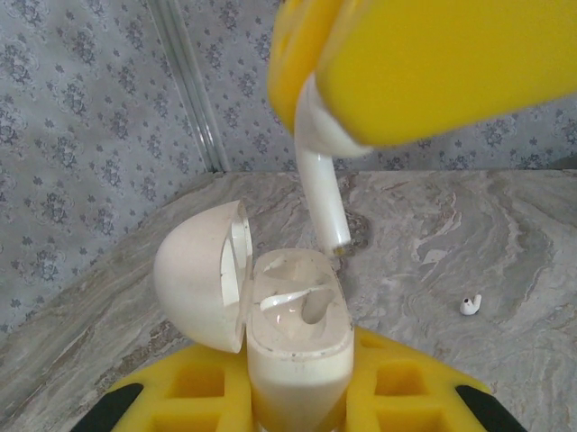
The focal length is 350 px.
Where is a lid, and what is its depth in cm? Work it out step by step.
Pixel: (203, 261)
Opposite edges: (153, 269), (249, 277)
Size in pixels = sqrt((249 - 153)**2 + (277 - 269)**2) = 96 px
Physical size ~ 1.7 cm
Depth = focal length * physical size / size in pixels = 350 * 1.7 / 96 = 6.2 cm
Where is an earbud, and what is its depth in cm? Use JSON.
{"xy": [470, 306], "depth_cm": 34.3}
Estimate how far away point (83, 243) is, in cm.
56.4
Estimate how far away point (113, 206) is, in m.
0.61
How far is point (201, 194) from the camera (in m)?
0.69
